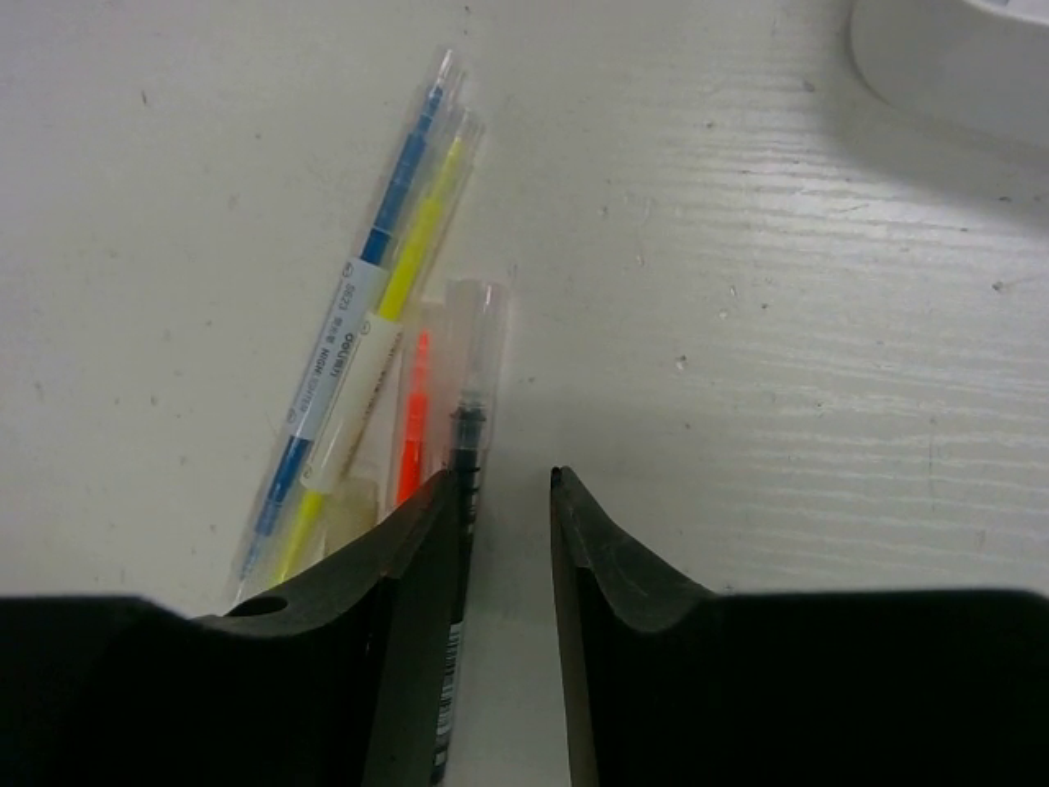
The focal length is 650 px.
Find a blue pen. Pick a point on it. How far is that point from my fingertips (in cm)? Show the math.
Where the fingertips would meet: pixel (505, 482), depth ≈ 14.9 cm
Blue pen: pixel (363, 282), depth ≈ 15.8 cm
Forward = object depth − fingertip depth = 15.8 − 14.9 = 0.9 cm
Right of the fingertips ≈ -3.5 cm
Down from the fingertips ≈ -4.7 cm
Straight-line distance = √(forward² + right² + down²) = √(0.9² + (-3.5)² + (-4.7)²) = 5.9 cm
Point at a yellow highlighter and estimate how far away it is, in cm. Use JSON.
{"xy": [381, 332], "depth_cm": 15.9}
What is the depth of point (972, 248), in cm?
12.7
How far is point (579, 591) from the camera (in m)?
0.081
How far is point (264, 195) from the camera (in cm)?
16.8
